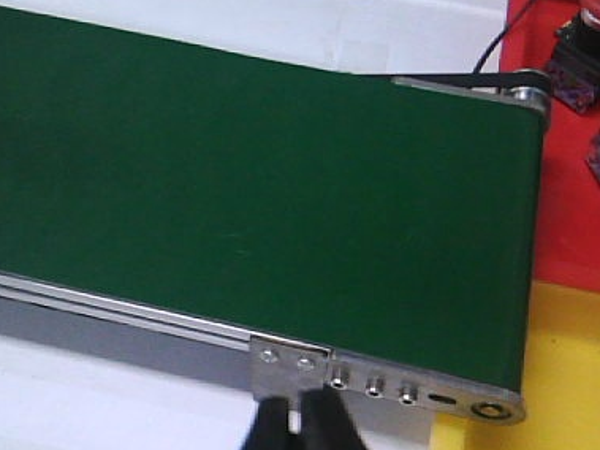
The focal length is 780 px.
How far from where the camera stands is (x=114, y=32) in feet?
1.321

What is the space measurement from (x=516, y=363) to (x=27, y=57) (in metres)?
0.274

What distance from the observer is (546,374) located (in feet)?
1.255

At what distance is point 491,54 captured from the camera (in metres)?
0.493

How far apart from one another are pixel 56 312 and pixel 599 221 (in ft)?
0.968

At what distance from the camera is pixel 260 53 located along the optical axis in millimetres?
499

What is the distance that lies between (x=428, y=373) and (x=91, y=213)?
0.161m

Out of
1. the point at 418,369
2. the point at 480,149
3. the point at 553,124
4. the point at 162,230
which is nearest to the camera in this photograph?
the point at 418,369

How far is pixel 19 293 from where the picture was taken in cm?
33.2

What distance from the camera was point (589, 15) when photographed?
42.6 cm

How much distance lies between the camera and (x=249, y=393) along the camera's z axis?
0.376 meters

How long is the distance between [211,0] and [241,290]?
26.7 centimetres

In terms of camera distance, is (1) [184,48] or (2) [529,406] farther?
(1) [184,48]

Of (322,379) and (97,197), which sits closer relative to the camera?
(322,379)

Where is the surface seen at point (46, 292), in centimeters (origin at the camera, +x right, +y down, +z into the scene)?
(-10.6, 2.8, 32.7)

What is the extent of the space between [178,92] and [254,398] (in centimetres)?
15.3

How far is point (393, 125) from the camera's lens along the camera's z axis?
37.7 centimetres

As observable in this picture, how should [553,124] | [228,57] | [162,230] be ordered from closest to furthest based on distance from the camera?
[162,230], [228,57], [553,124]

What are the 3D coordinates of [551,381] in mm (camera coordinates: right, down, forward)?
(123, 76, 381)

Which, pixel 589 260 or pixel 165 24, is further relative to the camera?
pixel 165 24

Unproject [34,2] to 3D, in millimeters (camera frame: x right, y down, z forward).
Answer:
(-176, -147, 520)

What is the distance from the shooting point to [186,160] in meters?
0.362

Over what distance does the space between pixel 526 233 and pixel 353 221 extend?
76 mm
